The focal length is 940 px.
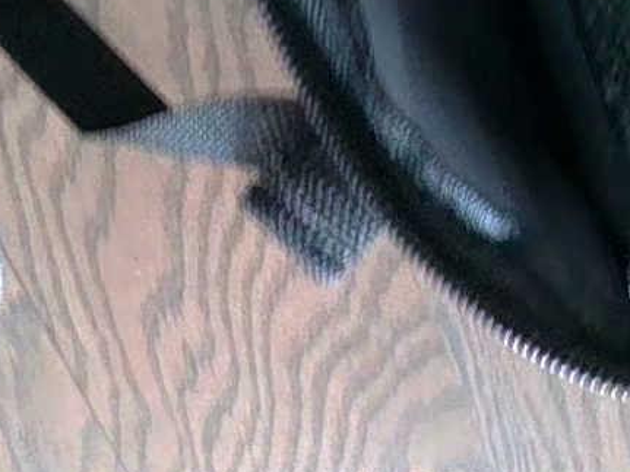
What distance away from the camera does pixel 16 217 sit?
0.32m

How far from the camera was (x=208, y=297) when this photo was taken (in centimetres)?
32.5

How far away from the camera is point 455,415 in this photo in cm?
33.5

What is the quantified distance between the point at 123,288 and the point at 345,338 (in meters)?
0.08

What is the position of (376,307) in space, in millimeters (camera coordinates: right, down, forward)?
(20, 25, 323)

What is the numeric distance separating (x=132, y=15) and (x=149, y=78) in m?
0.02

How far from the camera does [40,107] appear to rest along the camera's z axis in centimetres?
30.5

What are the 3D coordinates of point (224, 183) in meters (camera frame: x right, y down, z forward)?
(-0.030, -0.017, 0.310)

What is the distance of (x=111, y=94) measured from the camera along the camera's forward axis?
299 millimetres

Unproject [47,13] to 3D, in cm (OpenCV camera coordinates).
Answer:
(-8.2, -6.8, 28.6)

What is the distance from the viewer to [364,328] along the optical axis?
325 mm

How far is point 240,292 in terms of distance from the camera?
32.3 centimetres

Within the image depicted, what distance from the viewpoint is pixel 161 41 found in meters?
0.29

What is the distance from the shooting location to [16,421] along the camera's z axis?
0.35m

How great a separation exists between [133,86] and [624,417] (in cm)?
20.2
